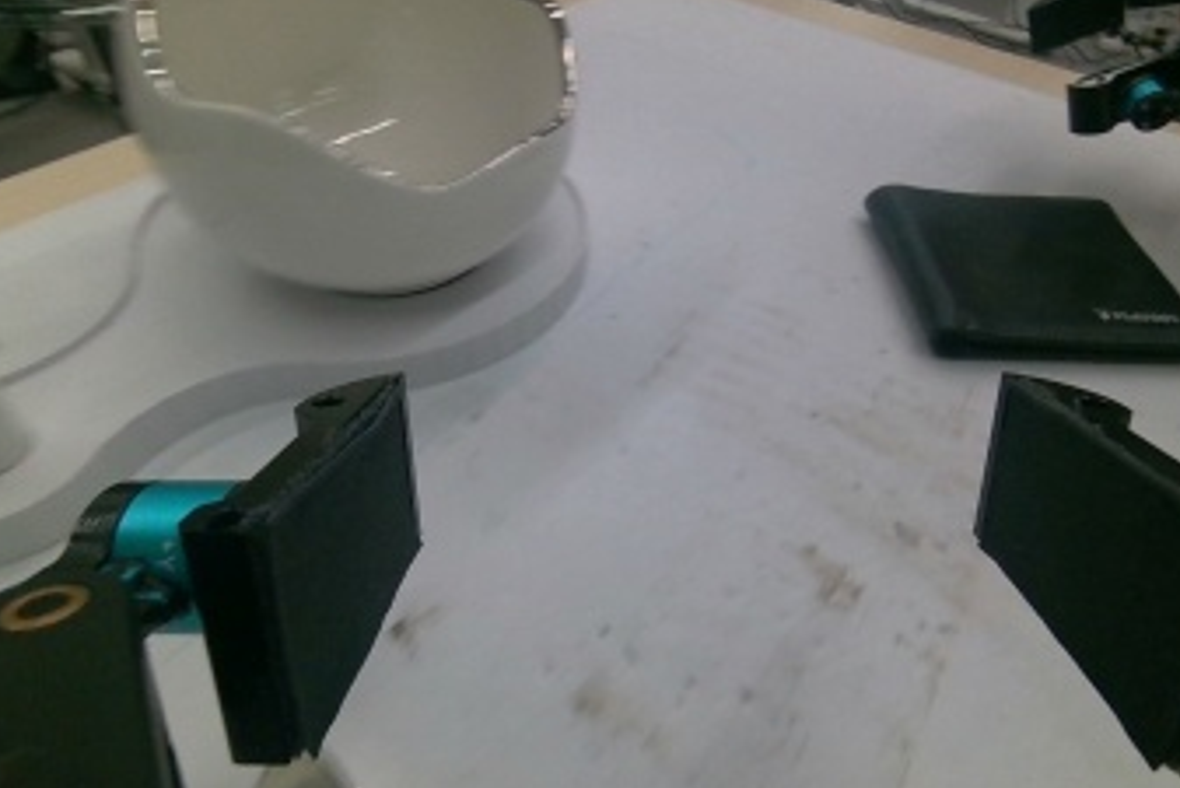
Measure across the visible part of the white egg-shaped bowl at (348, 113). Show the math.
Real size: about 12.1 cm
Edge pixels: (141, 141), (568, 141)
Size in the image = 568 - 141 = 427 px
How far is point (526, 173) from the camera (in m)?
0.230
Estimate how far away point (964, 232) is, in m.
0.315
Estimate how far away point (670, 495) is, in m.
0.228
